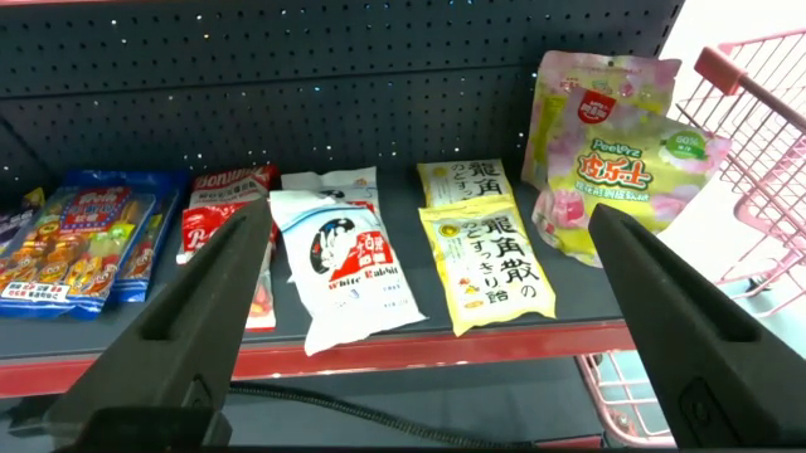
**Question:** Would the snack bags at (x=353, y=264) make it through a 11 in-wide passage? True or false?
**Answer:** True.

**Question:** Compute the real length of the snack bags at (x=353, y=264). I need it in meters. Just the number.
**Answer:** 0.169

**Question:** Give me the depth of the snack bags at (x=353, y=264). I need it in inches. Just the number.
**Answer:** 17.9

